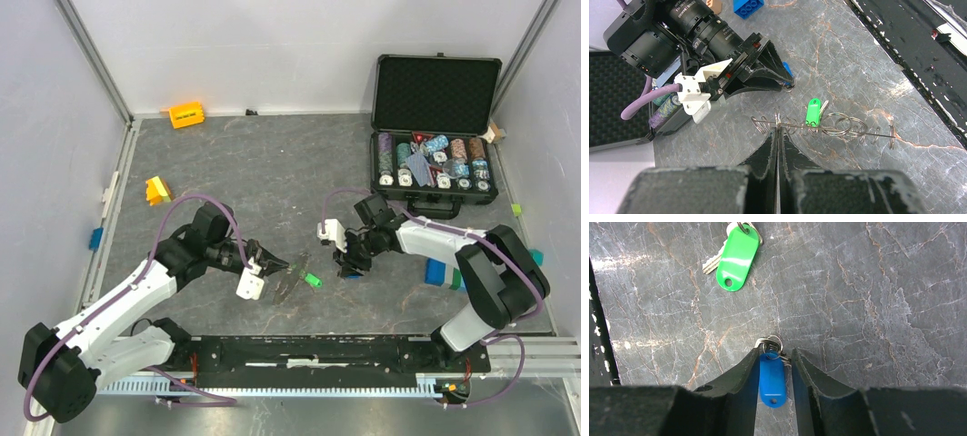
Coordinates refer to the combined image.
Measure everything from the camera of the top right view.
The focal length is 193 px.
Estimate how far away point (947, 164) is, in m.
0.209
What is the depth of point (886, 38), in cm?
26.4
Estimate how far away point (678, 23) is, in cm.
23.8
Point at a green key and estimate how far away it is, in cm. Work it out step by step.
Location: (813, 111)
Opposite edges: (812, 126), (819, 99)
Size in pixels = √((819 − 812)² + (126 − 99)²) = 28 px
Real size ≈ 4.3 cm
Distance = focal length × real size / size in pixels = 193 × 4.3 / 28 = 29.6 cm
